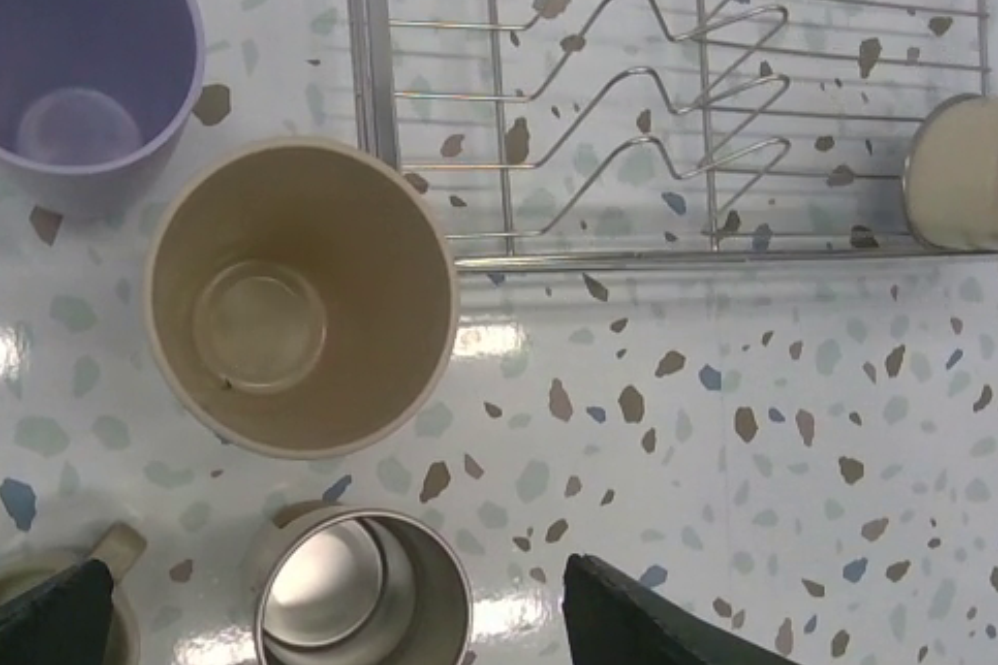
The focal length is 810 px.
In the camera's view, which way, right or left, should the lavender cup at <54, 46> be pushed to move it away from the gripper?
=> Left.
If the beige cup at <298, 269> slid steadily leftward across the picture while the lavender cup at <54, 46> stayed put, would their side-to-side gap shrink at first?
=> Yes.
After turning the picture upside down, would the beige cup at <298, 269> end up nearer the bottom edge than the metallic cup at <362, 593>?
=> Yes.
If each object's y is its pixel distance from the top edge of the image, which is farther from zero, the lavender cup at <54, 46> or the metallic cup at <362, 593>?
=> The metallic cup.
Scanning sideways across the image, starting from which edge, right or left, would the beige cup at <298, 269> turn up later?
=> Right.
